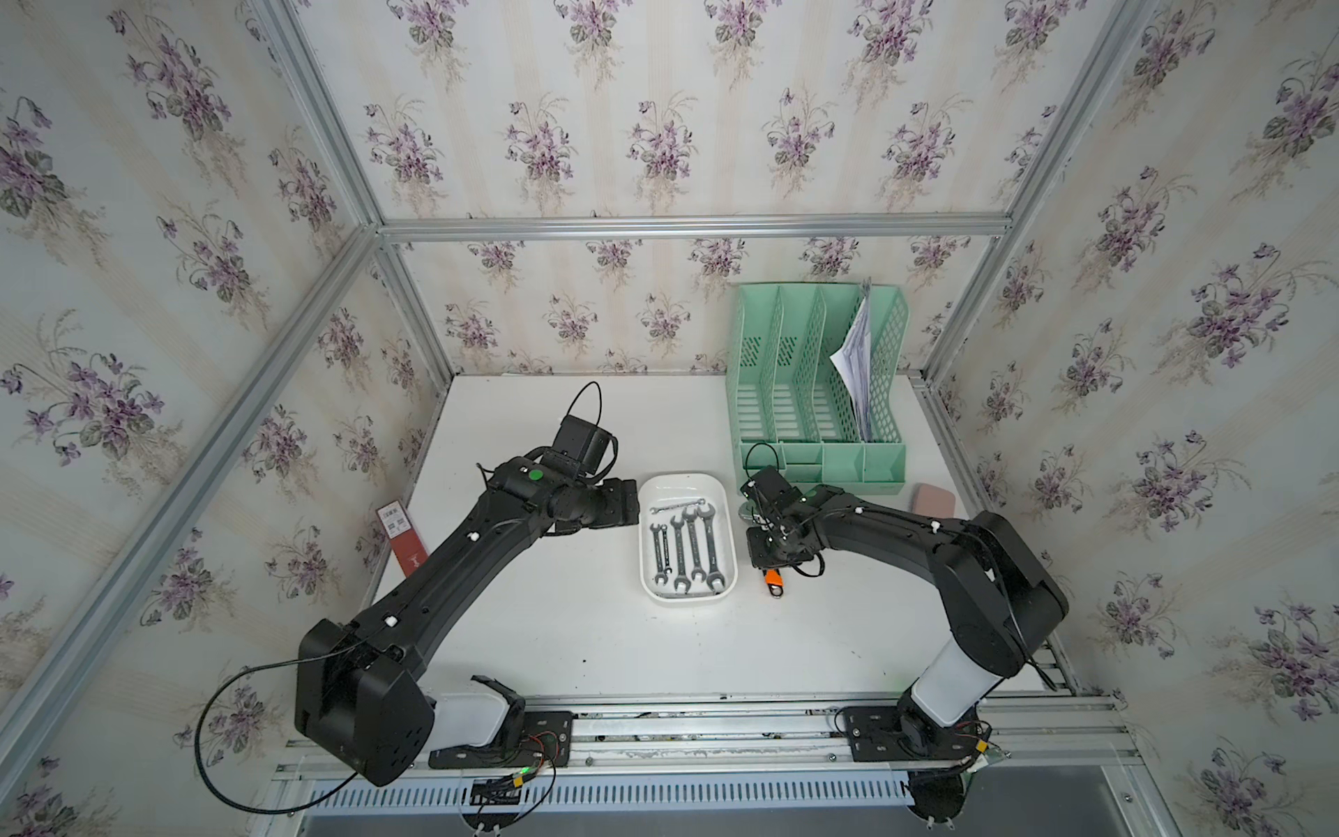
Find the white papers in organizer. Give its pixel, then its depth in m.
(853, 353), 0.885 m
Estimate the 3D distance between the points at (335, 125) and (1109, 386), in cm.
129.2
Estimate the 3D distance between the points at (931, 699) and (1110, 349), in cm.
60.5
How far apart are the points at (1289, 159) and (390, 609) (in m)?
1.041
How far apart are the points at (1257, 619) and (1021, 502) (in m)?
0.399
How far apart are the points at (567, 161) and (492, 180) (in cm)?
14.3
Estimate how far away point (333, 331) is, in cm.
87.4
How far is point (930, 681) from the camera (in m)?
0.615
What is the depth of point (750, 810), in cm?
69.9
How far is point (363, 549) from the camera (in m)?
0.944
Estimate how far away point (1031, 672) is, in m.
0.818
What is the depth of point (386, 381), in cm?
102.9
